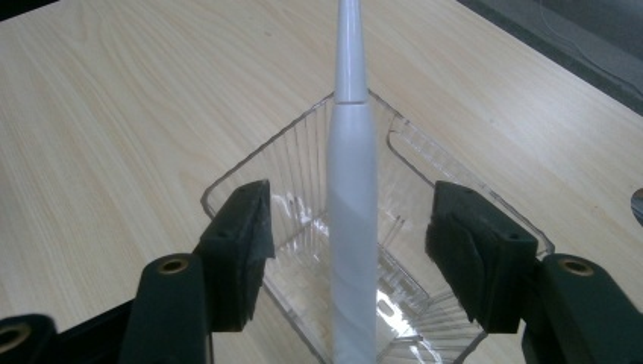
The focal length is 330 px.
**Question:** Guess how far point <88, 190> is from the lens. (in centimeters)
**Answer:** 25.4 cm

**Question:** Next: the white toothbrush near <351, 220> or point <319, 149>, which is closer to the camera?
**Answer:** The white toothbrush near <351, 220>

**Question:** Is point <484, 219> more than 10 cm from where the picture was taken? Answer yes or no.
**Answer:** No

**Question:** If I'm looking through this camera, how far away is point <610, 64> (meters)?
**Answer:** 1.246 m

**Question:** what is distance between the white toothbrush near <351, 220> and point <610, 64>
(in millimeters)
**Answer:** 1611 mm

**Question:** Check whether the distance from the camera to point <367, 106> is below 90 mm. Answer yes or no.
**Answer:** No

